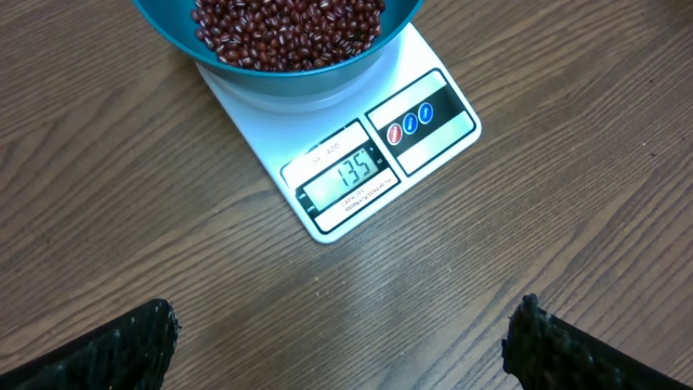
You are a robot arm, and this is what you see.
> What's your best estimate of how long the display at pixel x=342, y=178 is?
around 5.1 centimetres
> Measure the width of the display at pixel x=342, y=178 from the image.
around 2.0 centimetres
> So how far is the display at pixel x=342, y=178 from the scale at pixel x=350, y=142?
around 2.6 centimetres
